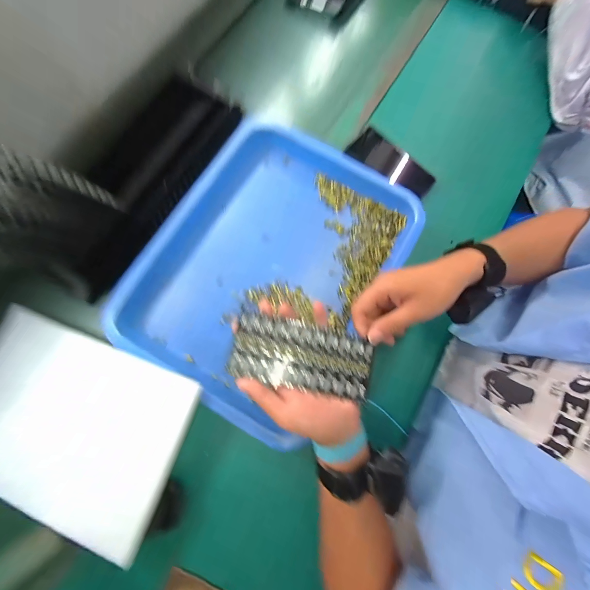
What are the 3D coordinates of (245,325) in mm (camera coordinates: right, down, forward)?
(-58, 36, 309)

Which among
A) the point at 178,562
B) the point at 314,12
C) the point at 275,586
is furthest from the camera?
the point at 314,12

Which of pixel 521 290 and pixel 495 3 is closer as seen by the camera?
pixel 521 290

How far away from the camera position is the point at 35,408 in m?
0.372

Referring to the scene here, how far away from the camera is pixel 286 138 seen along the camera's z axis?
44.4cm

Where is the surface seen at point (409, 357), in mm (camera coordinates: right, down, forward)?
(204, 111, 470)

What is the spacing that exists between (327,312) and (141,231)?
340mm

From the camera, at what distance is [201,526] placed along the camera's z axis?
0.397 meters

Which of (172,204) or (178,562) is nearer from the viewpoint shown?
(178,562)

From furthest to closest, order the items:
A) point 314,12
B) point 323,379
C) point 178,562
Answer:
point 314,12 → point 178,562 → point 323,379

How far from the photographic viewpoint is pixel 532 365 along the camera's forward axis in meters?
0.270

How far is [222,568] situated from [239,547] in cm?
3.9

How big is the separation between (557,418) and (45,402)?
60.6cm

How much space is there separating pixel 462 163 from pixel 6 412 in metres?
0.994

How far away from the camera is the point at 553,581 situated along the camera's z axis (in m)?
0.171

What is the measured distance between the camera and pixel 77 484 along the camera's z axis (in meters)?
0.332

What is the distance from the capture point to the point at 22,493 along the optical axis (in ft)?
1.060

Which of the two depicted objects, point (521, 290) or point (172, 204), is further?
point (172, 204)

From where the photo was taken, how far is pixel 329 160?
0.445 meters

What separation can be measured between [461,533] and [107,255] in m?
0.536

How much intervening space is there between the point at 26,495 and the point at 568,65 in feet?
3.487

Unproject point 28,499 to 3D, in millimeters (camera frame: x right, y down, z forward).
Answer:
(-324, 248, 320)

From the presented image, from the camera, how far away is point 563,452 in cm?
20.9
